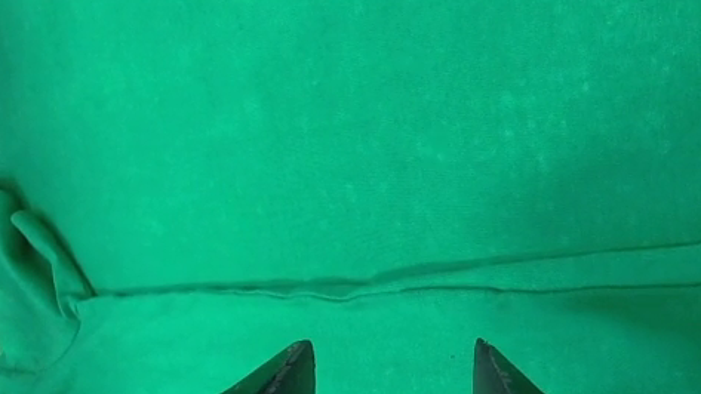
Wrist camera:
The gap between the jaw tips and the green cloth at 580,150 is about 7.4 centimeters.
